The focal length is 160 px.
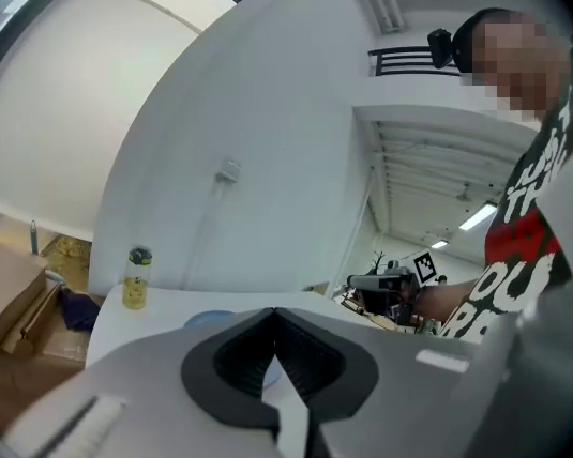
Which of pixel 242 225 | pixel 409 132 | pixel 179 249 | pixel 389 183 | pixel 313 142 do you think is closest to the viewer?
pixel 179 249

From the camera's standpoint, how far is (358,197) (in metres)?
1.926

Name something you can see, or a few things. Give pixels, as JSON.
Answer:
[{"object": "plate", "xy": [213, 321]}]

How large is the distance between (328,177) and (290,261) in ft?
2.272

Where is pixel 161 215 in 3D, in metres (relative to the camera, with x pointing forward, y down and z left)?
(0.438, -0.045, 0.403)

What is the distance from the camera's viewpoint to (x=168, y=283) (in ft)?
1.639

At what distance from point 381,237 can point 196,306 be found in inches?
223.78

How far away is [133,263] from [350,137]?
1.706m

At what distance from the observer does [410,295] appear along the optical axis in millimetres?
277

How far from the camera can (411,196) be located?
267.8 cm

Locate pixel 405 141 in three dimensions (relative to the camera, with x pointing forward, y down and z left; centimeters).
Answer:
(160.3, -105.7, -145.5)

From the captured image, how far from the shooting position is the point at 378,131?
1636 mm

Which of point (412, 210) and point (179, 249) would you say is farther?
point (412, 210)

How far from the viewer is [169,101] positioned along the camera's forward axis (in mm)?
340

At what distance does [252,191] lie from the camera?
0.700 metres

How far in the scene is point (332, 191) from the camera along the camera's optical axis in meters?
1.308

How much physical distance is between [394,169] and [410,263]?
260.0 centimetres

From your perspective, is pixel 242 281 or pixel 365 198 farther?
pixel 365 198
